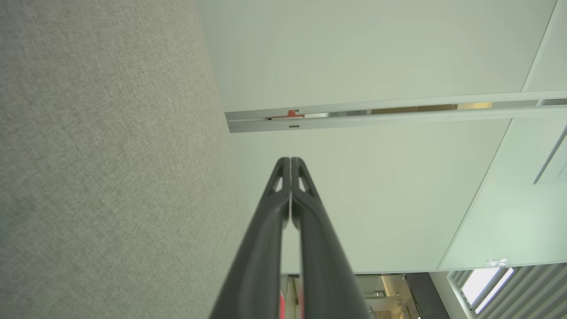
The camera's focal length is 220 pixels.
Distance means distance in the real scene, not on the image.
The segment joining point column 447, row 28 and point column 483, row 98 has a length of 0.283 metres.
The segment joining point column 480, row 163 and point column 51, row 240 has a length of 1.131 metres.
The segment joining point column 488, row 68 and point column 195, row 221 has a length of 0.903 metres.
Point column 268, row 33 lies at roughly 0.623 metres from the camera.
